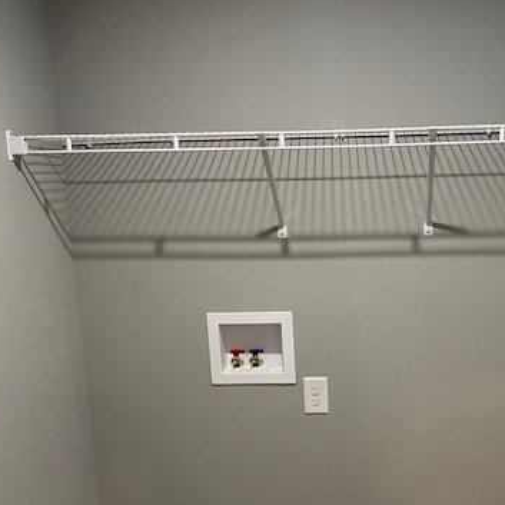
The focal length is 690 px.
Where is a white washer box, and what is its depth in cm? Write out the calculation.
Position in the image: (248, 339)
Edge pixels: (209, 339), (293, 355)
Size in the image = √((293 - 209)² + (355 - 339)²) = 86 px
Actual size ≈ 23.0 cm
Distance from the camera = focal length · actual size / size in the image = 690 · 23.0 / 86 = 184.5 cm
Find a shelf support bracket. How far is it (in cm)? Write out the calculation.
Position in the image: (429, 186)
Edge pixels: (427, 236), (432, 130)
Size in the image = √((432 - 427)² + (236 - 130)²) = 106 px
Actual size ≈ 26.5 cm
Distance from the camera = focal length · actual size / size in the image = 690 · 26.5 / 106 = 172.5 cm
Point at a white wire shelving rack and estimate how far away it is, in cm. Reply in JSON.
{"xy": [349, 155], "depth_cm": 170.6}
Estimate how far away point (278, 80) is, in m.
1.670
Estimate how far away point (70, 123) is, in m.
1.724
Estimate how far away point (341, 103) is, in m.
1.674
